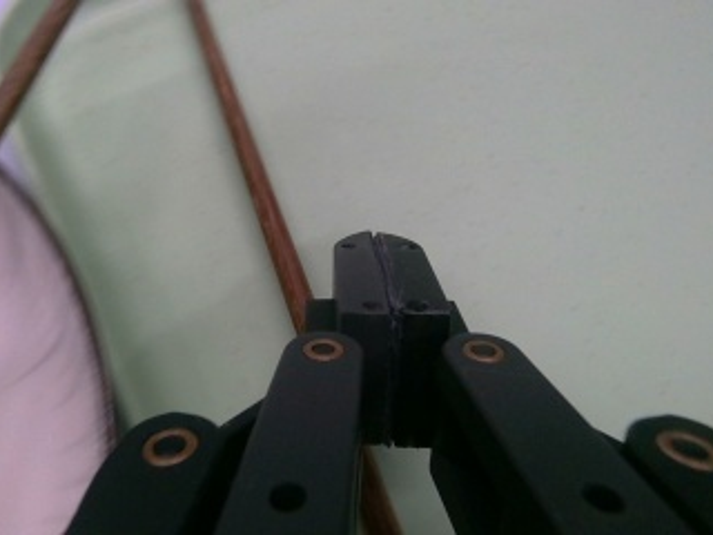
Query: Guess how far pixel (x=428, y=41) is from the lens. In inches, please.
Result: 5.8 inches.
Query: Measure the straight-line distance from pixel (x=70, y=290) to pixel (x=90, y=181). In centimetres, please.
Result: 4.8 centimetres.
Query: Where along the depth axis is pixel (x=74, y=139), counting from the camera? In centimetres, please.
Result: 12.5 centimetres.
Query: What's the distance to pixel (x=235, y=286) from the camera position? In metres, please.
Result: 0.114 metres.
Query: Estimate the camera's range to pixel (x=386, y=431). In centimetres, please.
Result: 8.3 centimetres.
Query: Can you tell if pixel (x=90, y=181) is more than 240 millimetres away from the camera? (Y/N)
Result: N.
